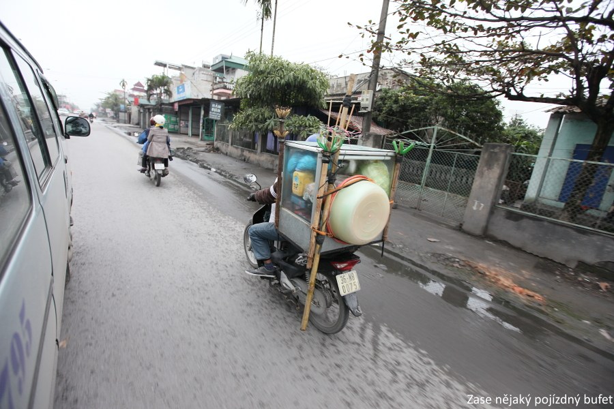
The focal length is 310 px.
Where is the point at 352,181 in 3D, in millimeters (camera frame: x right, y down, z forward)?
(349, -176, 2375)

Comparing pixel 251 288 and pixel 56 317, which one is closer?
pixel 56 317

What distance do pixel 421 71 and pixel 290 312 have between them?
660 centimetres

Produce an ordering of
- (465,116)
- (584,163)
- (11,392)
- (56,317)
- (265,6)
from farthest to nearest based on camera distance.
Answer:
(265,6) > (465,116) > (584,163) > (56,317) > (11,392)

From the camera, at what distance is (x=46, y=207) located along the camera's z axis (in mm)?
1682

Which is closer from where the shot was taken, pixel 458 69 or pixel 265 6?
pixel 458 69

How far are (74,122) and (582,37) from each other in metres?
7.90

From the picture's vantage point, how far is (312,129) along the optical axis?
9711 mm

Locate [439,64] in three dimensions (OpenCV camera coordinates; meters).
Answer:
(2.89, -3.06, 6.74)

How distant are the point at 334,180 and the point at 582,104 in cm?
618

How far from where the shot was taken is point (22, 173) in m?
1.39

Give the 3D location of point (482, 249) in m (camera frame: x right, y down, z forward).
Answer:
(3.16, 0.80, 5.56)

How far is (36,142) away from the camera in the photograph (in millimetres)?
2014

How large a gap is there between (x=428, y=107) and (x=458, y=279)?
9537 mm

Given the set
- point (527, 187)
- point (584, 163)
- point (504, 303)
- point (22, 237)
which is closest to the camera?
point (22, 237)

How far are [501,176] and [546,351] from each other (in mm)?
3864

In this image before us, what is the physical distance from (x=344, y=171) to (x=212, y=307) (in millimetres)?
1752

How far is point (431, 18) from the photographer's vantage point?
577 cm

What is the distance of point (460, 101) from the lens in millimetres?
10461

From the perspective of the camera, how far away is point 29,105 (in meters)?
1.96

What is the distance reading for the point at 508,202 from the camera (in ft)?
19.8

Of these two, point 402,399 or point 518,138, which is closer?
point 402,399

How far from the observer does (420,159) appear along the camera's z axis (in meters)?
8.38
